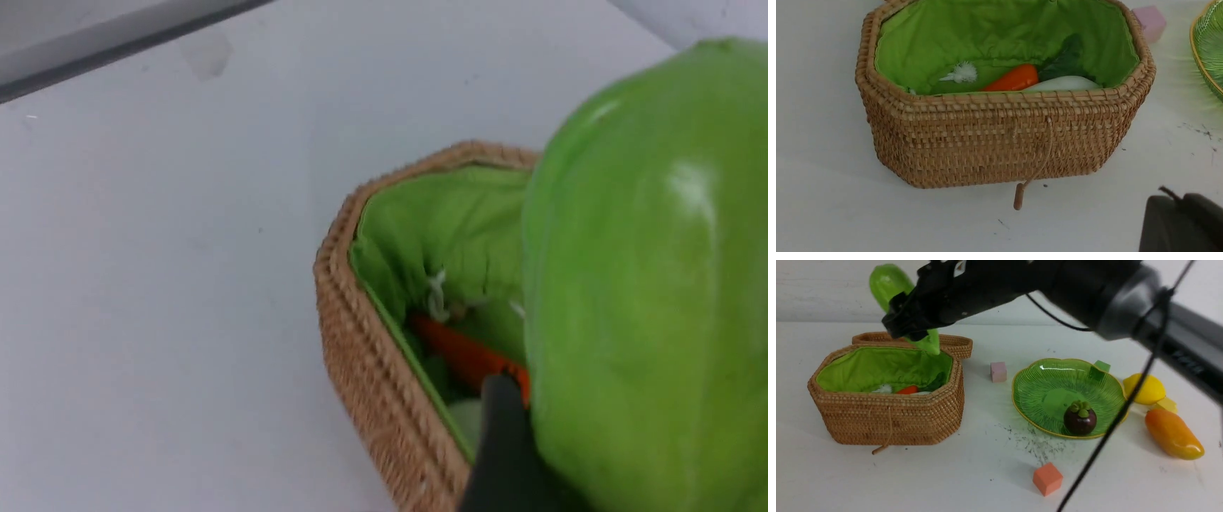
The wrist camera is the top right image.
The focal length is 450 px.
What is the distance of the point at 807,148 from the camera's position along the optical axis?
0.46 metres

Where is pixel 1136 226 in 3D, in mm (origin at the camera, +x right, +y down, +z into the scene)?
(137, 100, 451)

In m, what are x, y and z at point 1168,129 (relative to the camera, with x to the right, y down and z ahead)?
(0.200, 0.003, 0.532)

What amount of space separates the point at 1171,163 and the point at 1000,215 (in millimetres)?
206

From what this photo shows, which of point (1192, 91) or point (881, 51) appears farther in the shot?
point (1192, 91)

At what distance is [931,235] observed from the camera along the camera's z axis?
16.65 inches

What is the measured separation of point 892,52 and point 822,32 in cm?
18.9

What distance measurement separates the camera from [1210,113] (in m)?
0.55

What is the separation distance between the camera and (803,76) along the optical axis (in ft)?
1.72

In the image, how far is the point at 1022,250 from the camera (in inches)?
16.71

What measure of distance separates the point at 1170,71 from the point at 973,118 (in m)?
0.35

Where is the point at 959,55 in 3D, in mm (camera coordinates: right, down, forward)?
(-45, -79, 496)

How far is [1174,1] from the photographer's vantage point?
69.4 centimetres

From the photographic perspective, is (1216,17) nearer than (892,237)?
No

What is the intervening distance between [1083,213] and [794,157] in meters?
0.30

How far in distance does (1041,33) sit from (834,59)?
0.829 ft

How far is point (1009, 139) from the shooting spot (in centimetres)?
37.5

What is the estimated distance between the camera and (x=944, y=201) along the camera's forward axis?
0.45 meters

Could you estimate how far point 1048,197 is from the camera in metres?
0.46

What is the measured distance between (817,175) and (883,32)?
0.517 ft
